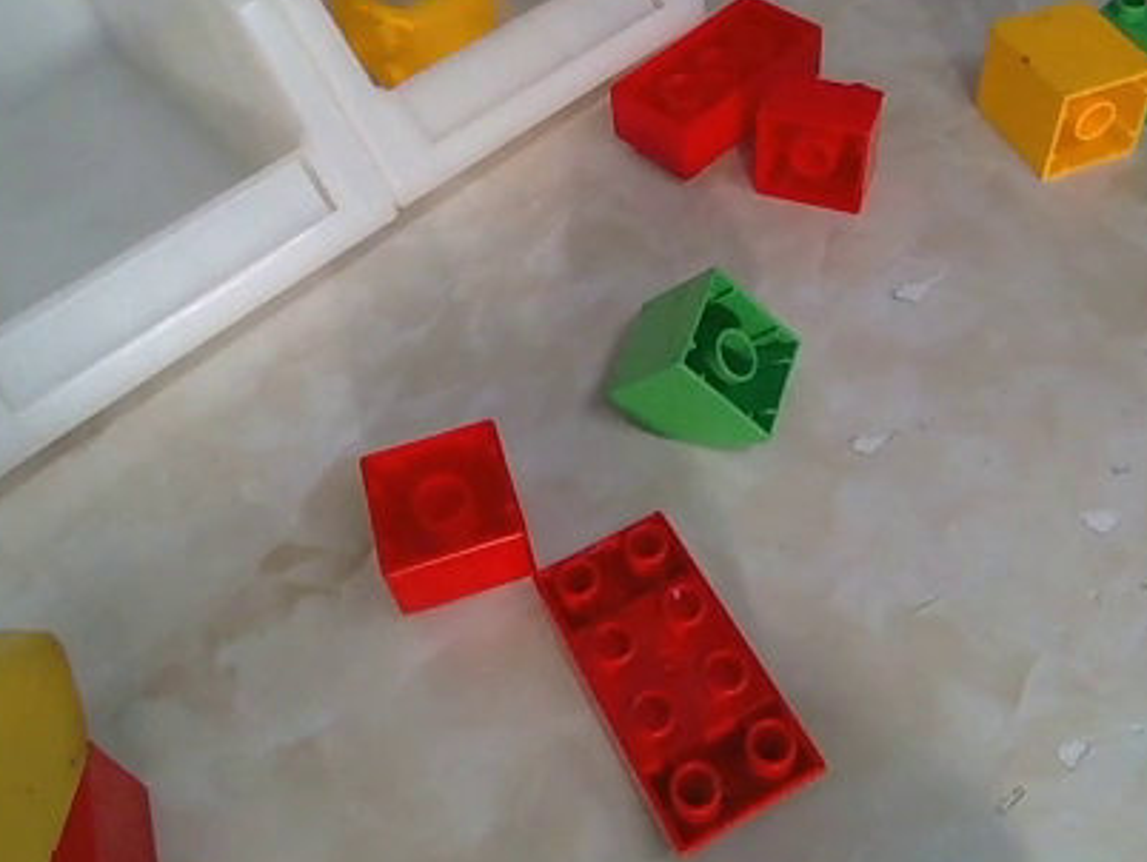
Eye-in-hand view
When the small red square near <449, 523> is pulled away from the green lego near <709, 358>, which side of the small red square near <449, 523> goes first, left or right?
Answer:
left
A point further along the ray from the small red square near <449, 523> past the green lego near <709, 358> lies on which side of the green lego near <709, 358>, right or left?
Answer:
right
